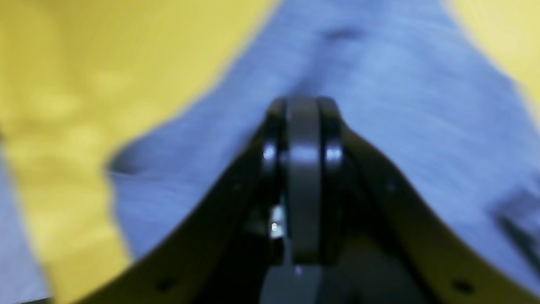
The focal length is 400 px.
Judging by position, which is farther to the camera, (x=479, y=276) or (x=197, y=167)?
(x=197, y=167)

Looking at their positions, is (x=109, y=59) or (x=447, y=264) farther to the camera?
(x=109, y=59)

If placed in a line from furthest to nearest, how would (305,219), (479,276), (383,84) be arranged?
(383,84)
(305,219)
(479,276)

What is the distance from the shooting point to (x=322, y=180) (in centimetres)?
9.1

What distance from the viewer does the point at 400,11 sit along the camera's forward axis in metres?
0.208

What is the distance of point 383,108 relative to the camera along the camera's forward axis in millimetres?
199

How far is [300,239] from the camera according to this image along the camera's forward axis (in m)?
0.095

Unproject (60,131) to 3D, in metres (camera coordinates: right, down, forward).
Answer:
(-0.115, -0.012, 0.231)

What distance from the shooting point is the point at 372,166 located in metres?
0.088

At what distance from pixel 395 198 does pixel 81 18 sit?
9.07 inches

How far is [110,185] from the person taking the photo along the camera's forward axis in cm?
21.6

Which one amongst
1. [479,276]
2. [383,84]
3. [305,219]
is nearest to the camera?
[479,276]

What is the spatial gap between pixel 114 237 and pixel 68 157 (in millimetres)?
53

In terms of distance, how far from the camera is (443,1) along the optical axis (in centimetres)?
20.8

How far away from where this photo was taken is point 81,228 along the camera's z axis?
219 millimetres

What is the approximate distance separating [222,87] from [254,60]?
0.023 meters

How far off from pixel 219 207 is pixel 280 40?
158 millimetres

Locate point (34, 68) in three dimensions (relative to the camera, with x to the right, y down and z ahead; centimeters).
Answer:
(-13.5, -4.8, 24.1)

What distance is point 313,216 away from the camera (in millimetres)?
93

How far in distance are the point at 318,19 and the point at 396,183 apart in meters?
0.156

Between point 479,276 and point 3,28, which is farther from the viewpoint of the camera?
point 3,28

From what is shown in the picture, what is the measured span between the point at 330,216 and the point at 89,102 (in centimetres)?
18.4

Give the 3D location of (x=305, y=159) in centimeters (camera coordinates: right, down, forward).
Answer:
(0.8, 0.2, 9.0)
